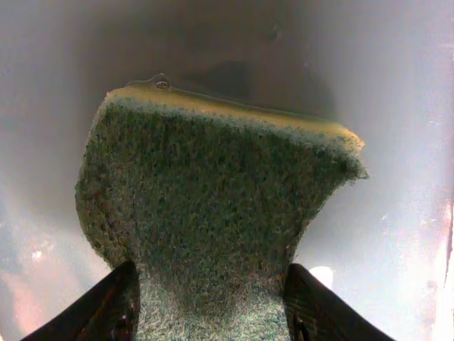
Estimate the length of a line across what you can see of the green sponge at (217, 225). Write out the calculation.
Real size ≈ 6.2 cm
Endpoints: (76, 186), (295, 247)
Size in pixels = sqrt((295 - 76)^2 + (247 - 186)^2) = 227 px
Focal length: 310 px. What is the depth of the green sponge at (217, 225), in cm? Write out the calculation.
Distance from the camera = focal length * real size / size in pixels = 310 * 6.2 / 227 = 8.5 cm
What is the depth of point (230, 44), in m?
0.088
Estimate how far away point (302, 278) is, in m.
0.081
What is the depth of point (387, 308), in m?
0.111
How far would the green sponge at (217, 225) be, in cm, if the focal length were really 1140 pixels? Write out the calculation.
Distance from the camera = focal length * real size / size in pixels = 1140 * 6.2 / 227 = 31.1 cm
